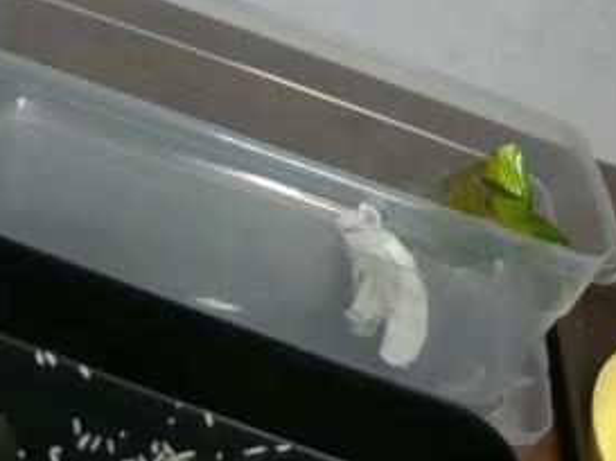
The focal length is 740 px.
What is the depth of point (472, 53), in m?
0.585
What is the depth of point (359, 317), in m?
0.305
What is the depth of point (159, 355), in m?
0.279
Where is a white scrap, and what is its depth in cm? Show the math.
Pixel: (389, 283)
Endpoints: (354, 287), (419, 281)
Apparent size = sqrt((419 - 354)^2 + (287 - 281)^2) = 65 px
True size: about 2.6 cm
Distance = focal length * true size / apparent size = 740 * 2.6 / 65 = 29.6 cm
